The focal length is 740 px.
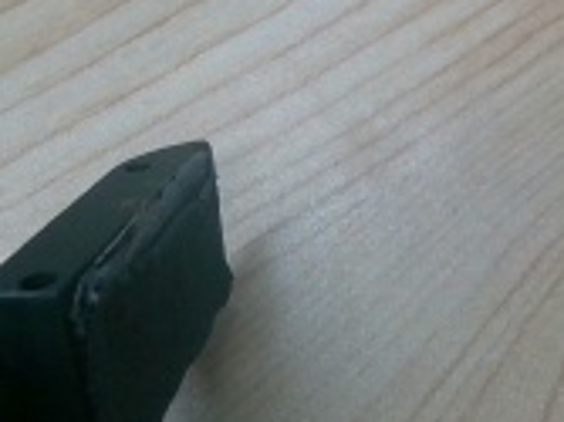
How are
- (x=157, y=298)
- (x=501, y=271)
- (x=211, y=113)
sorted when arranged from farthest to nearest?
(x=211, y=113), (x=501, y=271), (x=157, y=298)

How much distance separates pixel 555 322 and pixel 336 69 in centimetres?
5.3

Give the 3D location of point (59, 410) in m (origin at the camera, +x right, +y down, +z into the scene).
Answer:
(-0.019, 0.017, 0.069)

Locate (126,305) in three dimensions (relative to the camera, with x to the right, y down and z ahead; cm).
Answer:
(-1.4, 0.9, 7.4)

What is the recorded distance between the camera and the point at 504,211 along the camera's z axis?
10.4 centimetres

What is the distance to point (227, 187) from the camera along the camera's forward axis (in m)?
0.115

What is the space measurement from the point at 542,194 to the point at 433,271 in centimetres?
2.0

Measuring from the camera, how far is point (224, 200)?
0.377ft

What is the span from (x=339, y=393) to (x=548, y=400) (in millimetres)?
28

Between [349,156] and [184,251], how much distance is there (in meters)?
0.036

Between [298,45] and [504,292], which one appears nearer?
[504,292]

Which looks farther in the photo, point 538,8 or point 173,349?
point 538,8

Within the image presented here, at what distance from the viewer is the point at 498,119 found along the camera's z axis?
11.0cm

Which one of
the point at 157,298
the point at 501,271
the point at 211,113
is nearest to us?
the point at 157,298

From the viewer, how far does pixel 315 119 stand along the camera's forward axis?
0.117 meters

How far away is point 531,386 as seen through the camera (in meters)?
0.094

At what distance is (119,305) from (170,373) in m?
0.014

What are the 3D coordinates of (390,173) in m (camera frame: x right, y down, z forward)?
(0.016, -0.006, 0.110)

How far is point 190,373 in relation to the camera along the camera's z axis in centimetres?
10.6

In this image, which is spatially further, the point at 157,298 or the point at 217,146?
the point at 217,146

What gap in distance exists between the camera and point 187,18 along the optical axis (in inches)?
5.10

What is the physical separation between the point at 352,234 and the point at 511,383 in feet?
0.101

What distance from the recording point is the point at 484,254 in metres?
0.102
